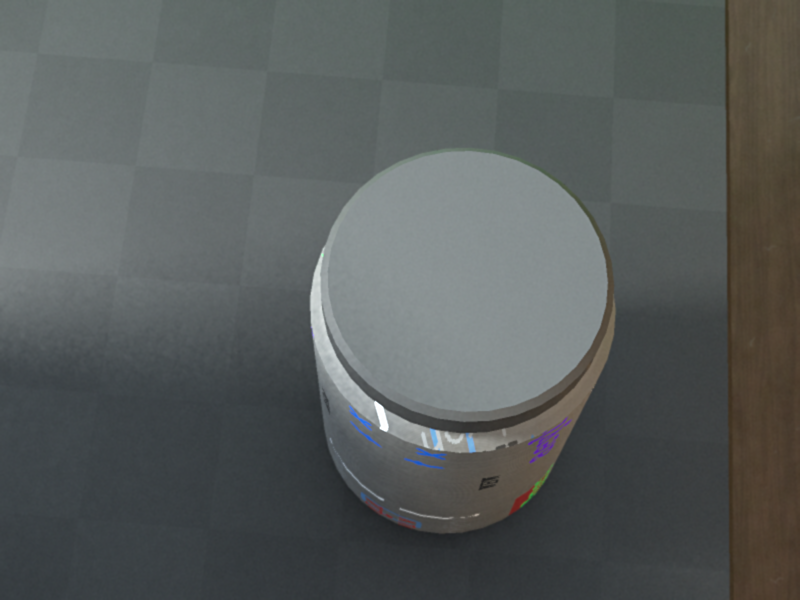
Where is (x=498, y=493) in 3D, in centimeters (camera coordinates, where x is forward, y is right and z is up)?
(41.0, 3.0, -5.8)

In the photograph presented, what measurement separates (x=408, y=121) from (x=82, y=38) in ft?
0.43

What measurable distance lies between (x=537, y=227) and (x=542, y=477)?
11.1 centimetres

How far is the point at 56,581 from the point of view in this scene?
454 millimetres

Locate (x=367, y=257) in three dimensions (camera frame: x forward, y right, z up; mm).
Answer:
(352, -8, 11)

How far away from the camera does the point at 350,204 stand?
1.173 ft

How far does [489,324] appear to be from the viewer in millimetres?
346

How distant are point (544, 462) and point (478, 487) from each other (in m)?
0.02

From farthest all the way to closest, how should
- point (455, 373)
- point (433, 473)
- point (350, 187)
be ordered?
point (350, 187) → point (433, 473) → point (455, 373)

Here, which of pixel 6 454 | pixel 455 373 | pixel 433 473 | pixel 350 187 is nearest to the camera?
pixel 455 373

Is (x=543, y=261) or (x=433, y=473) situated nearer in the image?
(x=543, y=261)

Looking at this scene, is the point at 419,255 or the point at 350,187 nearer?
the point at 419,255

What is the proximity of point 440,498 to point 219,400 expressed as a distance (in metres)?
0.11

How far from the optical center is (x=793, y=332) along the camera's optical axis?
114.3 centimetres

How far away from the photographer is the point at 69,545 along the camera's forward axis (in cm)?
45.8

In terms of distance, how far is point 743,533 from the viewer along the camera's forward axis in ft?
3.55

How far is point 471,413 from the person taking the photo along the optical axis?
0.34m

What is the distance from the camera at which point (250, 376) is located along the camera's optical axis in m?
0.48

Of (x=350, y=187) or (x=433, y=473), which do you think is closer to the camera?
(x=433, y=473)

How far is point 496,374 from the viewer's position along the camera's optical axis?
0.34 meters

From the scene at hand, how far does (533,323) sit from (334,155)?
185 millimetres

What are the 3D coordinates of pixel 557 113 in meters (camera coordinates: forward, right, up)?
(0.519, 0.060, 0.071)

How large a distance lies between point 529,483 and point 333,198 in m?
0.14
